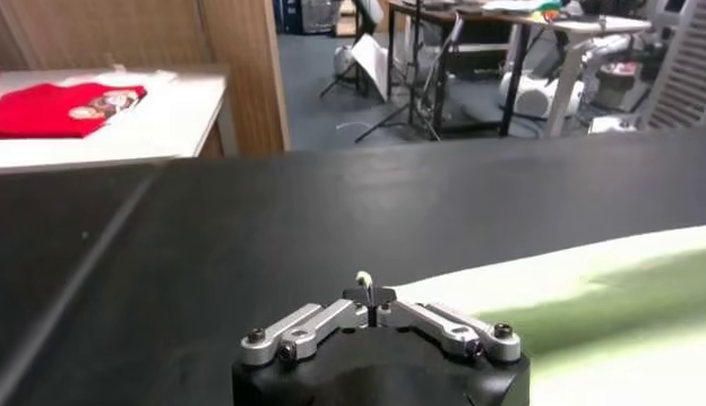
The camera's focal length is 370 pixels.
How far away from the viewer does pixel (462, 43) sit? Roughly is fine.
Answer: 146 inches.
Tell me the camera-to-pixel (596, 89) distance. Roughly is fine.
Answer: 116 inches.
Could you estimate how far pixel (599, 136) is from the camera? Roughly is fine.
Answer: 22 inches.
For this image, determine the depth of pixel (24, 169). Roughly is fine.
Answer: 20 inches.
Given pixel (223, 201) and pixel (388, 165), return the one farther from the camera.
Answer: Pixel (388, 165).
